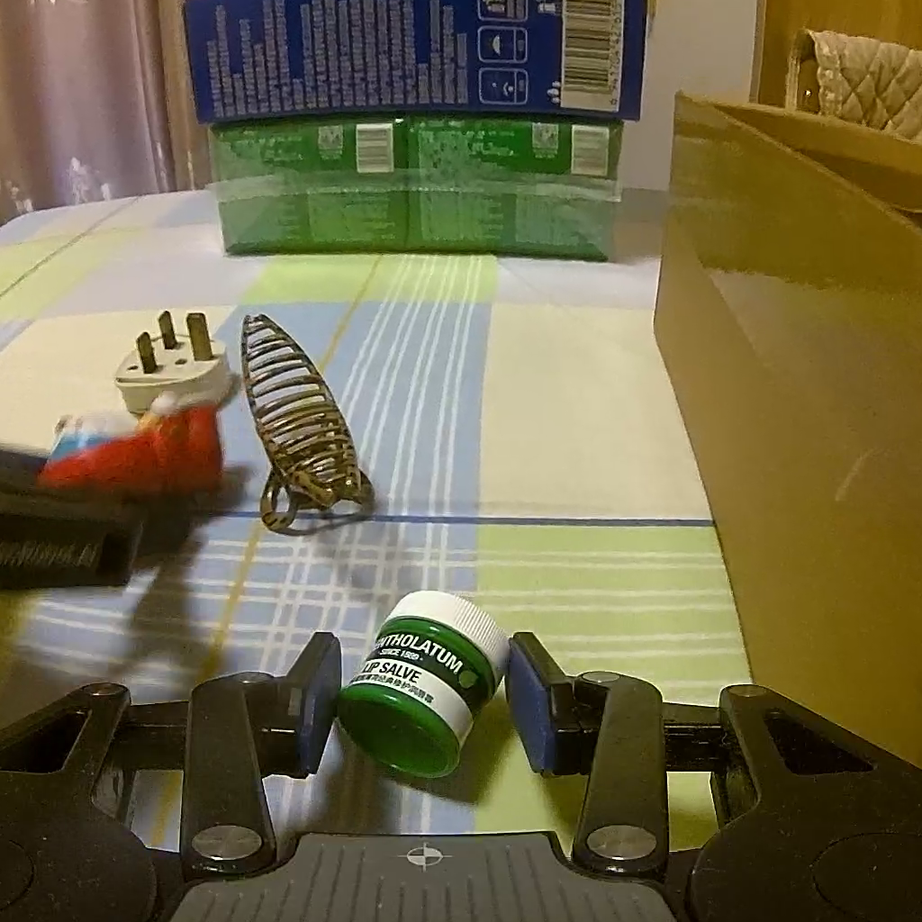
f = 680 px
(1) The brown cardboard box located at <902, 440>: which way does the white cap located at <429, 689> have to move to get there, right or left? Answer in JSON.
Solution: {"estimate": "right"}
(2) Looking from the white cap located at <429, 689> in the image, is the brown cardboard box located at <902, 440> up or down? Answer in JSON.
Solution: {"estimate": "up"}
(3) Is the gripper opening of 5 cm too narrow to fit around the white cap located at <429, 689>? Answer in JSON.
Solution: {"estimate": false}
